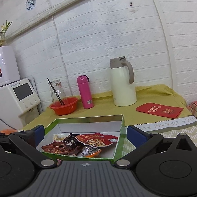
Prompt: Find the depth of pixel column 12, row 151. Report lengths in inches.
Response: About 2.6 inches.

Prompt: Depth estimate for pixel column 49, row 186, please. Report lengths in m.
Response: I'd estimate 0.037 metres.

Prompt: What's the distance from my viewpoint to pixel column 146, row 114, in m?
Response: Looks like 0.538 metres.

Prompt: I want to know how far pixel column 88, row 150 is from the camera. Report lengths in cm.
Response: Somewhere near 31.9 centimetres.

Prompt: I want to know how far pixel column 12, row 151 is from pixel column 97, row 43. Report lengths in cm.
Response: 76.4 centimetres or so.

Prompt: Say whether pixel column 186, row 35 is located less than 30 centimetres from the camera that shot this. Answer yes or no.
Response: No

